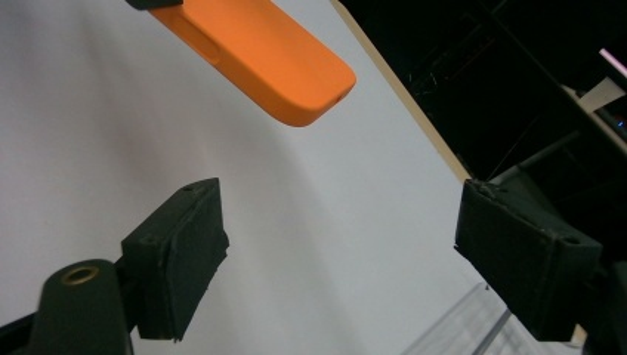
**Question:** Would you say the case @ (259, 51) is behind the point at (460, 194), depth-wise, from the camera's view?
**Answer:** Nope.

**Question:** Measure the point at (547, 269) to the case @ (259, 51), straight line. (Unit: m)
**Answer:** About 0.118 metres apart.

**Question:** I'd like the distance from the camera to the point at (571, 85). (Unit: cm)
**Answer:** The point at (571, 85) sits about 130.2 centimetres away.

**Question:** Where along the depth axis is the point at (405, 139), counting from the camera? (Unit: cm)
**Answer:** The depth is 40.9 centimetres.

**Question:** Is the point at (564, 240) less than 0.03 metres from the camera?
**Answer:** Nope.

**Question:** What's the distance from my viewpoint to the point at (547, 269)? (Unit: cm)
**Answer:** 6.7 centimetres, roughly.

